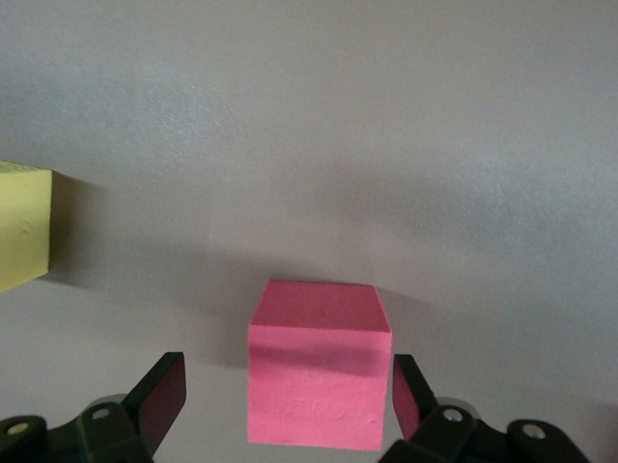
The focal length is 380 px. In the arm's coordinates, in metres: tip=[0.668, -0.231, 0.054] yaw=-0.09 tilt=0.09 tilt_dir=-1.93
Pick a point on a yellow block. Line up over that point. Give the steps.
Yellow block: pixel (21, 227)
Going straight down, the gripper lands at: (288, 376)
Error right in the picture ≈ -0.141 m
Error up in the picture ≈ 0.064 m
Picture right, in the arm's axes = (cos(yaw), sin(yaw)) = (cos(-0.09), sin(-0.09)) = (0.996, -0.090)
Picture up, in the arm's axes = (-sin(yaw), cos(yaw)) = (0.090, 0.996)
Move = error right × picture right + error up × picture up = -0.141 × (0.996, -0.090) + 0.064 × (0.090, 0.996) = (-0.135, 0.076) m
New position = tip + move = (0.668, -0.231) + (-0.135, 0.076) = (0.533, -0.155) m
Length of the move = √((-0.135)² + 0.076²) = 0.155 m
Lined up already (within 0.02 m)? 0.155 ≥ 0.02, so no
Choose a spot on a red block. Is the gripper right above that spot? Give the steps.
Red block: pixel (319, 362)
Going straight down, the gripper lands at: (288, 376)
Error right in the picture ≈ 0.013 m
Error up in the picture ≈ 0.006 m
Picture right, in the arm's axes = (cos(yaw), sin(yaw)) = (cos(-0.09), sin(-0.09)) = (0.996, -0.090)
Picture up, in the arm's axes = (-sin(yaw), cos(yaw)) = (0.090, 0.996)
Move = error right × picture right + error up × picture up = 0.013 × (0.996, -0.090) + 0.006 × (0.090, 0.996) = (0.013, 0.005) m
New position = tip + move = (0.668, -0.231) + (0.013, 0.005) = (0.681, -0.226) m
Length of the move = √(0.013² + 0.005²) = 0.014 m
Lined up (within 0.02 m)? 0.014 < 0.02, so yes
